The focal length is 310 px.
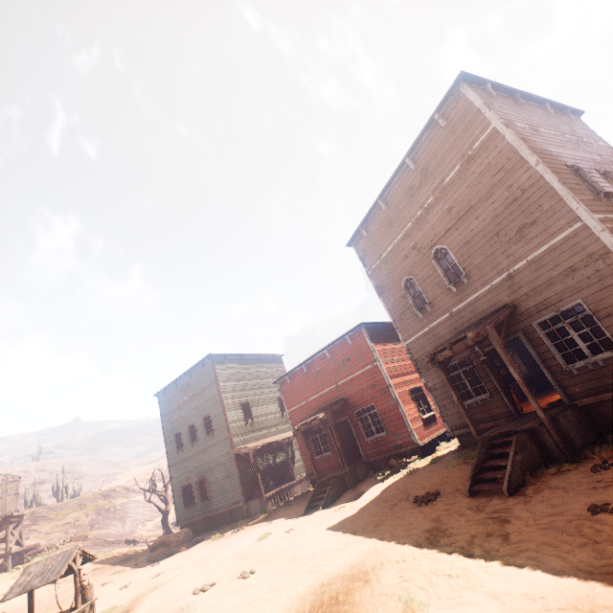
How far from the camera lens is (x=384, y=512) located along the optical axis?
9.27 m

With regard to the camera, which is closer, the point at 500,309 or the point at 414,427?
the point at 500,309

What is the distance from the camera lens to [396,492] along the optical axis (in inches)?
409

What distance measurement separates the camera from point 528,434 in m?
7.91

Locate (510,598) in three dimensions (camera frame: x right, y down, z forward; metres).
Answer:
(2.56, 3.65, 3.84)

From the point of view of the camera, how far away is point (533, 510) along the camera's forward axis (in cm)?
580

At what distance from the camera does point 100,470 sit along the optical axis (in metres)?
65.4

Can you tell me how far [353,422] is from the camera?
1628 centimetres

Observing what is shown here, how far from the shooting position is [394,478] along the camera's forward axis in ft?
39.6

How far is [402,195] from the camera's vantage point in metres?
13.0

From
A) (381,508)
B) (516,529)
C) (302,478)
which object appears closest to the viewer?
(516,529)

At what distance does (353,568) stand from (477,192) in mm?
11070

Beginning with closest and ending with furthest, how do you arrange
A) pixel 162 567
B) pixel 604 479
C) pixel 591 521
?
pixel 591 521 → pixel 604 479 → pixel 162 567

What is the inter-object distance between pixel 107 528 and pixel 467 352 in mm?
42345

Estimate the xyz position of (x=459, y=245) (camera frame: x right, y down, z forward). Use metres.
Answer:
(5.51, -2.20, 11.06)

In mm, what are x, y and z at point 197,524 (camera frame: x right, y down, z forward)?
(-7753, 15541, 21859)

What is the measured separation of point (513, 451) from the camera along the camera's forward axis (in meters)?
7.48

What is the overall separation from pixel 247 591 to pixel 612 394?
10.3m

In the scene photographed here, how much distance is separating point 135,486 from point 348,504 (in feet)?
156

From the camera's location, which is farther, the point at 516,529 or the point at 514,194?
the point at 514,194

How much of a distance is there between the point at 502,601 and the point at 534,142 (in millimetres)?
11464

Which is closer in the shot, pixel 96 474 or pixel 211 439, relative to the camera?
pixel 211 439

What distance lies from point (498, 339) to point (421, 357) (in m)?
5.00
